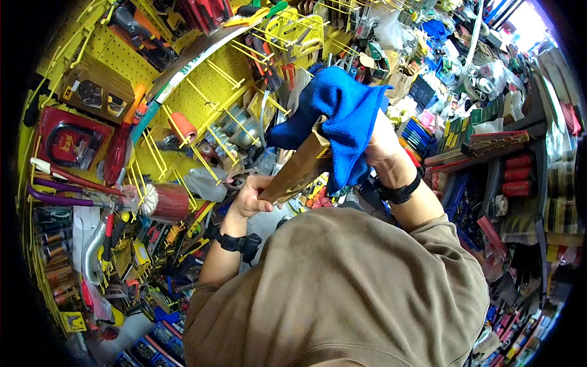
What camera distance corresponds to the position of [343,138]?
200 millimetres

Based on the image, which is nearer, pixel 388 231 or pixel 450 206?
pixel 388 231

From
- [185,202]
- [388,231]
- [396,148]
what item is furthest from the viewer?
[185,202]

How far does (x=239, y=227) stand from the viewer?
1.297ft

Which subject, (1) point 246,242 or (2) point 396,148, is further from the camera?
(1) point 246,242

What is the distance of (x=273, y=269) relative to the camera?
0.281 m

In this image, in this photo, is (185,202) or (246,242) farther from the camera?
(185,202)

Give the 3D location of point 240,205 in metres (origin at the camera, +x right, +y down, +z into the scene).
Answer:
(-0.126, 0.049, 0.360)

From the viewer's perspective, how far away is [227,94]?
0.771 metres

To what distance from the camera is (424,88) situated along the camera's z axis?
144.9 cm

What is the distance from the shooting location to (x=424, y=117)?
4.904 feet

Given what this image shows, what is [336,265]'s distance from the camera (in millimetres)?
249

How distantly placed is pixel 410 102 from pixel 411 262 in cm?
193.9

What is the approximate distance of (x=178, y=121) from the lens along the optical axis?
16.68 inches

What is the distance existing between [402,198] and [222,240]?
0.378 meters

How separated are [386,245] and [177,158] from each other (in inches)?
37.02

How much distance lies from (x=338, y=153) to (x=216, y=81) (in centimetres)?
72.3

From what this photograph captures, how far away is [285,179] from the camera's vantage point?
0.906 feet

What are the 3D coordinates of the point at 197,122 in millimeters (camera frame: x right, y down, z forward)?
(-505, -279, 765)

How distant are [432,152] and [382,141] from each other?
1378 mm

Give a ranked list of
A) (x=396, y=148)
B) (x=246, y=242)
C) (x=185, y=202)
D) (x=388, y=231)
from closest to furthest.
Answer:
1. (x=396, y=148)
2. (x=388, y=231)
3. (x=246, y=242)
4. (x=185, y=202)

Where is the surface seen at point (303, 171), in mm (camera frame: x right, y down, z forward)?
(-1, -13, 251)

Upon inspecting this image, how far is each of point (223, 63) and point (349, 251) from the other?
2.561 ft
